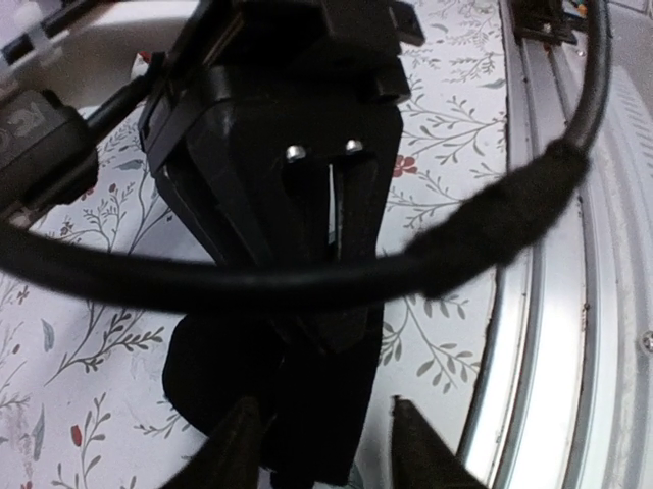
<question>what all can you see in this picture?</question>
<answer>there's a black robot gripper, a thick black cable, a dark object by the gripper's tips, a white surface with a leafy floral print and some silvery rails.</answer>
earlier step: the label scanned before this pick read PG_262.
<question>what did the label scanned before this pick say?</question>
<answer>the label said PG_262.</answer>
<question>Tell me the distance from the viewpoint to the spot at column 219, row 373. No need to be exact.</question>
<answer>around 125 mm</answer>
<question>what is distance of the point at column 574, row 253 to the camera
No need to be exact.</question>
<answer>around 135 mm</answer>
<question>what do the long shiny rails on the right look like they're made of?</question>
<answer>they look like they're made of metal, maybe aluminium.</answer>
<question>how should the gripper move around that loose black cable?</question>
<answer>slowly, without snagging it</answer>
